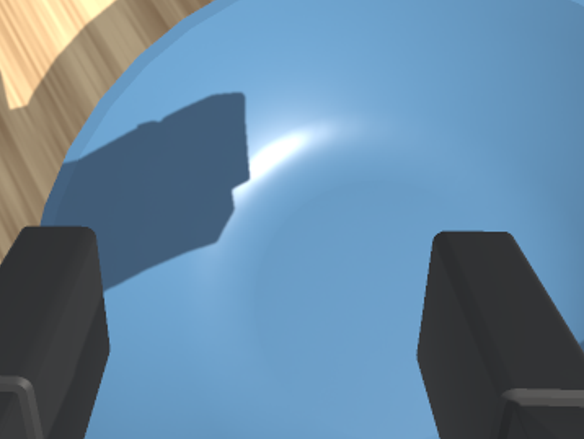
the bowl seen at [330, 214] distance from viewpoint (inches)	6
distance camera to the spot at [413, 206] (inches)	6
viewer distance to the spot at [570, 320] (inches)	6
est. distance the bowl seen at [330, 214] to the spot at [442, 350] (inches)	3
